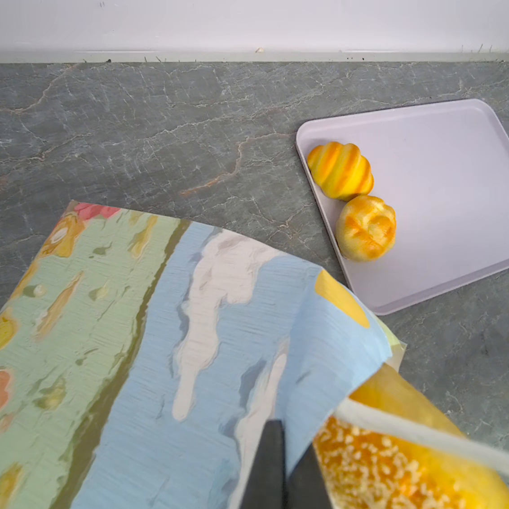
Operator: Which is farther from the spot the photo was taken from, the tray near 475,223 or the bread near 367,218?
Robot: The tray.
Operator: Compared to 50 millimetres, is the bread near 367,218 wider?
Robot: Yes.
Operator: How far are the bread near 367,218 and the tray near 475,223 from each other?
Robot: 213 millimetres.
